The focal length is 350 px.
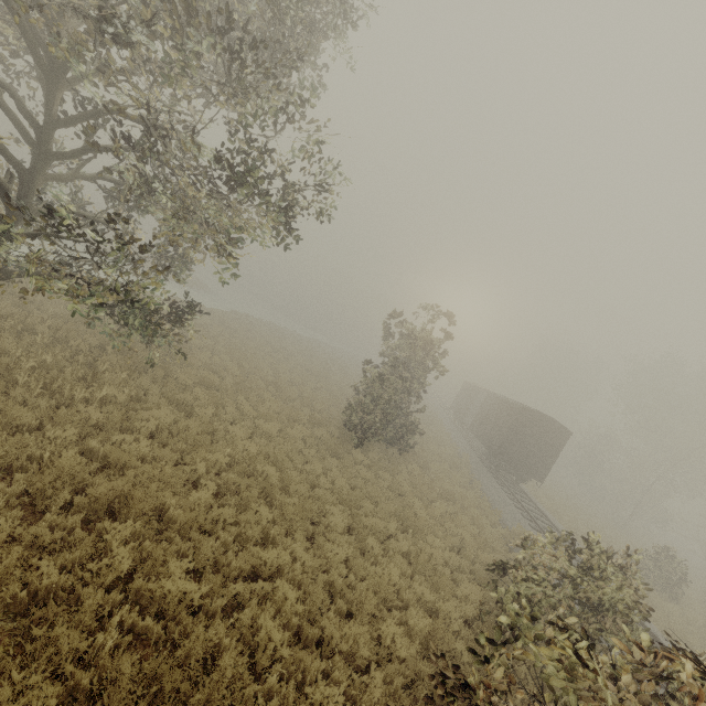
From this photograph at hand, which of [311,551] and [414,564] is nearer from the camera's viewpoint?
[311,551]

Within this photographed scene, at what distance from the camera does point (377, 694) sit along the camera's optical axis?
499cm

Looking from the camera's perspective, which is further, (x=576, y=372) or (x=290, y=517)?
(x=576, y=372)

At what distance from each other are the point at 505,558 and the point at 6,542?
44.2 ft

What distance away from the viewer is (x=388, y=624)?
6297mm

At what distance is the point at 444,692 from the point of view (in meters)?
5.13

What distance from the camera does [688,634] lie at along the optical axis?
13531 millimetres

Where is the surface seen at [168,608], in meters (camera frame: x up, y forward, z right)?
(-3.66, 5.05, -2.65)

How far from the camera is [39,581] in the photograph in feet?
14.6

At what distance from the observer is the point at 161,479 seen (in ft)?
24.7

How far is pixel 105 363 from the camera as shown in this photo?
33.6 feet

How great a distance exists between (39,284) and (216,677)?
21.3ft

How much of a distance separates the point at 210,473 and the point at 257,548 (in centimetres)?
240

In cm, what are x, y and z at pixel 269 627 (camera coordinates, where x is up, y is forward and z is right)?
(-388, 499, -118)

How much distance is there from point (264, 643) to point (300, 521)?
285 centimetres

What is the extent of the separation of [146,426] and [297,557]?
4736 millimetres

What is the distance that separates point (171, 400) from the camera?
10.9 meters

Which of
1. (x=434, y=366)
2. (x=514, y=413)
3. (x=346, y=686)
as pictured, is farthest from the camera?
(x=514, y=413)

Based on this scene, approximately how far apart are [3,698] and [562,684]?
6.16 m

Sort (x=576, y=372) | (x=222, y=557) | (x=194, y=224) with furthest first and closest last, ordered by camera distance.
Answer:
(x=576, y=372), (x=194, y=224), (x=222, y=557)

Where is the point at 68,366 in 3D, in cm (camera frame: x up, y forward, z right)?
(-37, 959, -772)
